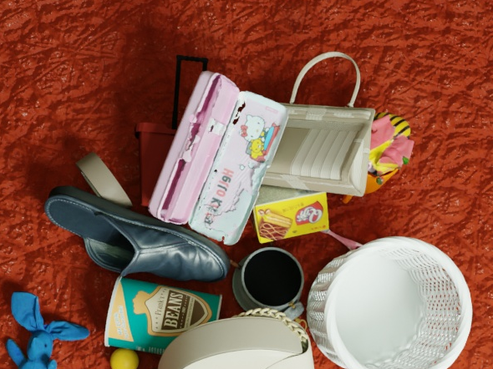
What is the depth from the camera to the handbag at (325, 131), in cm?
105.4
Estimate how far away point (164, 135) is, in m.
1.019
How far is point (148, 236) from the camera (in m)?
1.008
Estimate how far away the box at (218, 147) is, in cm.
99.9
